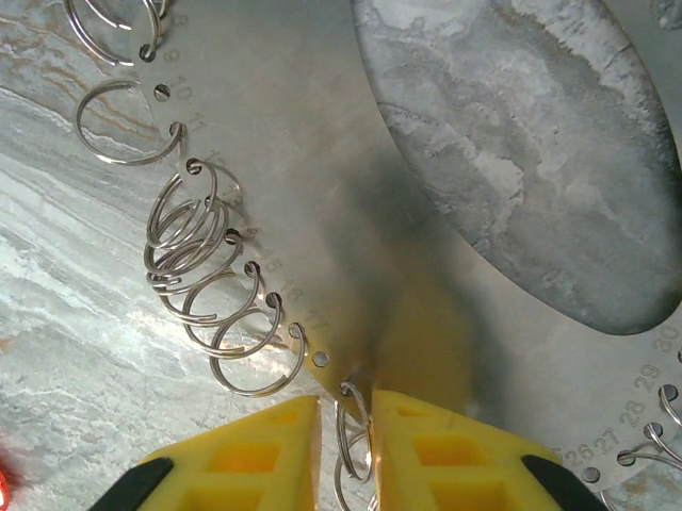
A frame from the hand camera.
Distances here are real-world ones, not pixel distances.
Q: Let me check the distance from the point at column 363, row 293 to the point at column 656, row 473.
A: 0.086 m.
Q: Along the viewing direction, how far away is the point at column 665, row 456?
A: 0.102 m.
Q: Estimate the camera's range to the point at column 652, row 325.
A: 0.097 m.
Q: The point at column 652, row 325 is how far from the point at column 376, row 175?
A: 0.074 m.
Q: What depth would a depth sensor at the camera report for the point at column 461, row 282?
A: 0.100 m.
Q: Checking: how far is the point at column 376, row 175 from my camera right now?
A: 0.100 m.
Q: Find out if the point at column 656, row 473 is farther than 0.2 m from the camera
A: No.
